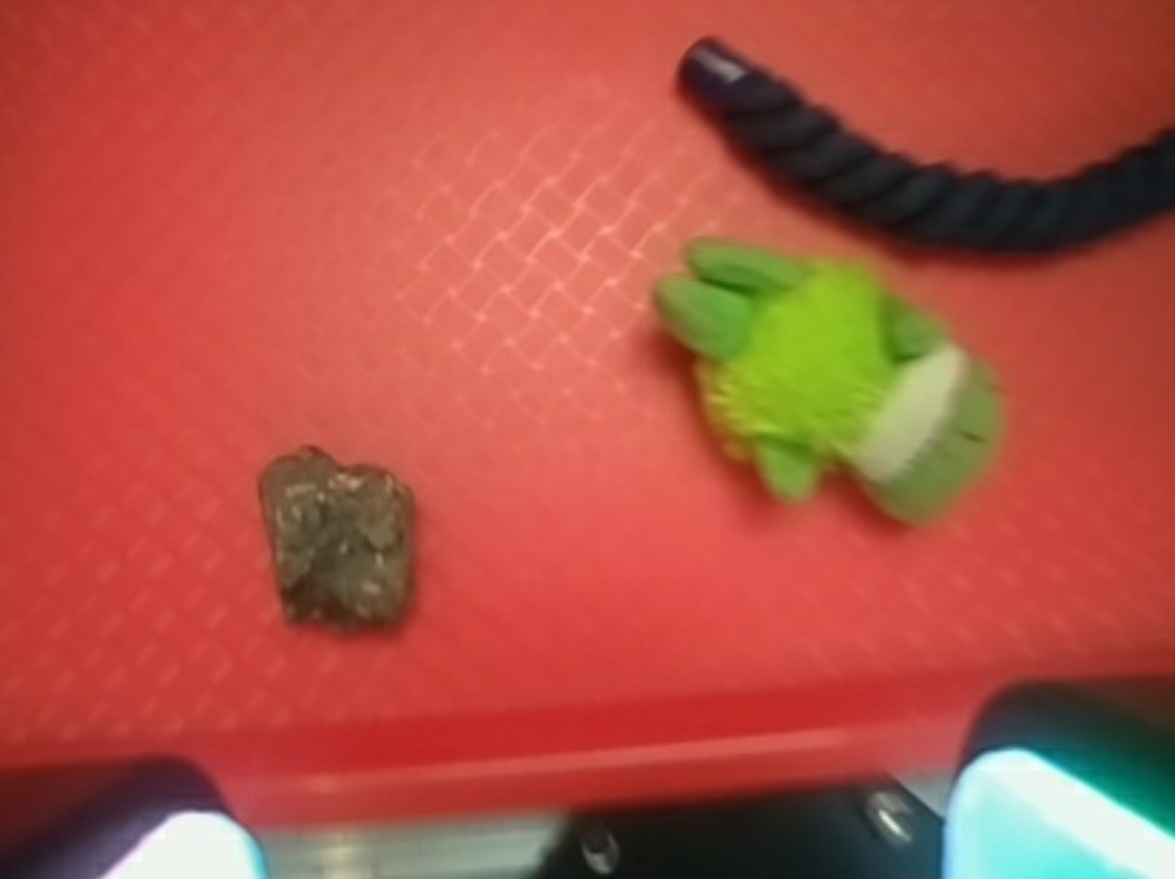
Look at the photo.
In the real world, how wide is the rock? -> 2.8 cm
Estimate the distance from the camera to the tray. -> 20.4 cm
In this picture, how far from the camera is the rock? -> 18.1 cm
